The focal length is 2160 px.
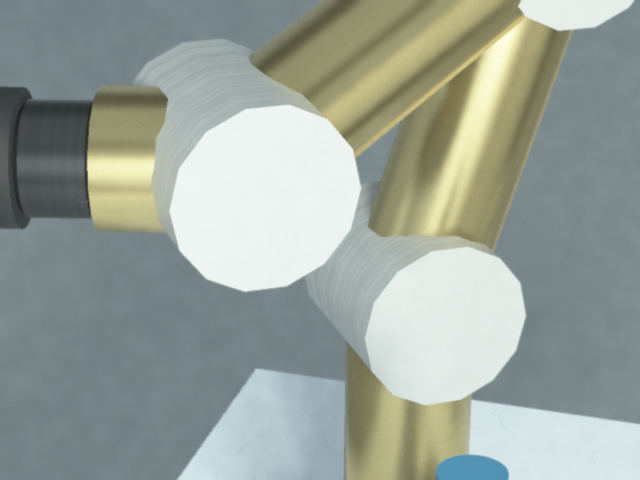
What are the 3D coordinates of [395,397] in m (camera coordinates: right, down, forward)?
(0.045, 0.094, 1.286)

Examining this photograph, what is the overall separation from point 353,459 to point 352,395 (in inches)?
1.70

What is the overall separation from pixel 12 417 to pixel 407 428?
2296 millimetres

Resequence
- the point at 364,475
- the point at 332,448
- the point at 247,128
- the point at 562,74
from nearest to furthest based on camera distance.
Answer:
the point at 247,128, the point at 364,475, the point at 332,448, the point at 562,74

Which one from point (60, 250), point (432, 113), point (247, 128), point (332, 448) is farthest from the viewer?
point (60, 250)

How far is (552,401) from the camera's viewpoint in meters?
3.584

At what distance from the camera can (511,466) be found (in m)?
1.501

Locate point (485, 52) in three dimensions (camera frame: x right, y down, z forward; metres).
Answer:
(0.093, -0.106, 1.218)

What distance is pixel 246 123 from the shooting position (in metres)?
1.063

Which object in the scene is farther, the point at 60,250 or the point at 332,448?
the point at 60,250

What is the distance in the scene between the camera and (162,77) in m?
1.128

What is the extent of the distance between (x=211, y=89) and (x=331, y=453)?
0.483 metres

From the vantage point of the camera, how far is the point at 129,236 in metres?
4.191

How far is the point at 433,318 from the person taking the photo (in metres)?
1.247

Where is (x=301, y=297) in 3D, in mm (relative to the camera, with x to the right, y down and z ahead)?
(-34, 105, 3945)

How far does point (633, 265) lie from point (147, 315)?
931mm

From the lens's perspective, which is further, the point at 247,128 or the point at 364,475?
the point at 364,475

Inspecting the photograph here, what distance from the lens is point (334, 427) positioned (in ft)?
5.087

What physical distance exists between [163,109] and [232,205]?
0.067m

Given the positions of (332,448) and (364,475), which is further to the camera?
(332,448)

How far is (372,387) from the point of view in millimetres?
1291

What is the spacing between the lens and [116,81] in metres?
5.009

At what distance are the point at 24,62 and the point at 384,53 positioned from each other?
407.2cm
